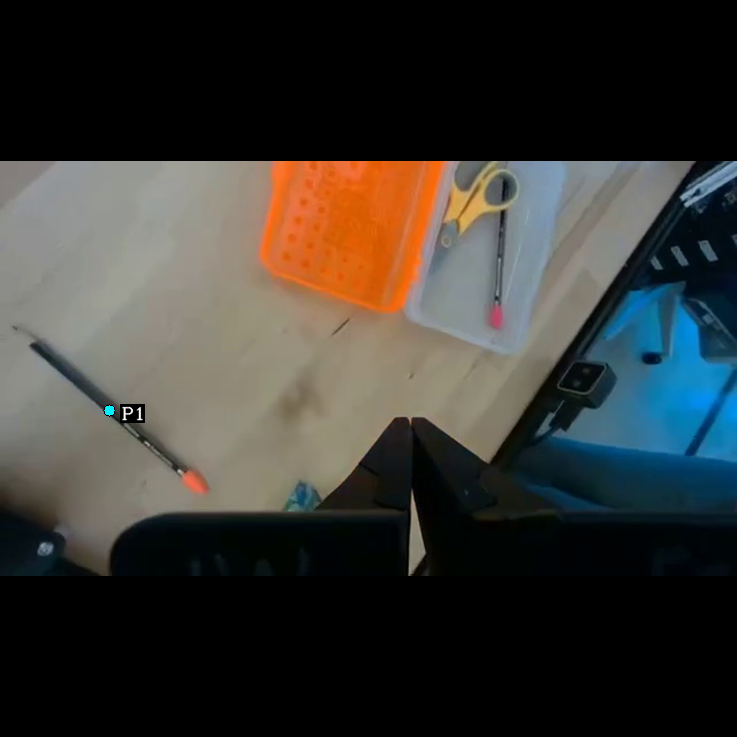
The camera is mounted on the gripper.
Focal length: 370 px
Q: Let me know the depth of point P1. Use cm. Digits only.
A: 29.0
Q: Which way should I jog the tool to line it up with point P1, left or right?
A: left
